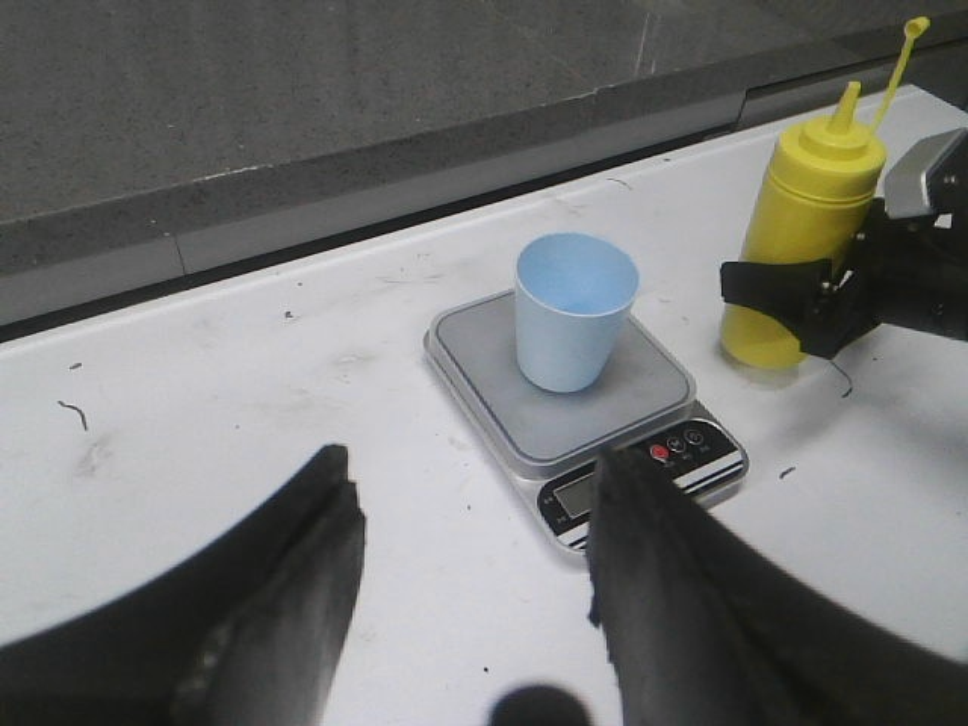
the cup located at (577, 283)_width (cm): 6.6
distance from camera to the scale located at (546, 437) (cm): 45.4
the cup located at (577, 283) length (cm): 9.9
